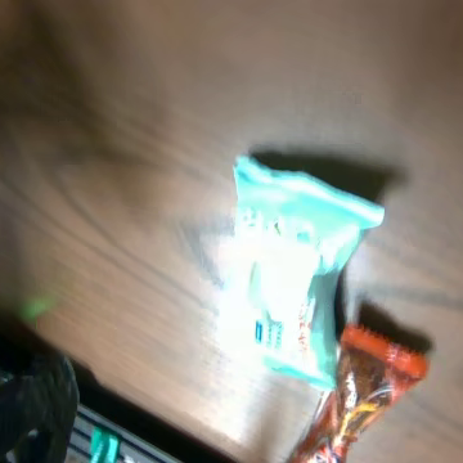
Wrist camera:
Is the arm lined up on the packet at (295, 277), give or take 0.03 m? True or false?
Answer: False.
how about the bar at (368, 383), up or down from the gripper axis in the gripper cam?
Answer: Down.
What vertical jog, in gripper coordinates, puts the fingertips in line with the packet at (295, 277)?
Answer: Down 0.039 m.
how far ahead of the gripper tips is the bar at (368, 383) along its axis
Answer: 0.106 m.
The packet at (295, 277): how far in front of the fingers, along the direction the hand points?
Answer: 0.112 m.
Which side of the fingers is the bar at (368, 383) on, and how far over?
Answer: Right 0.050 m.
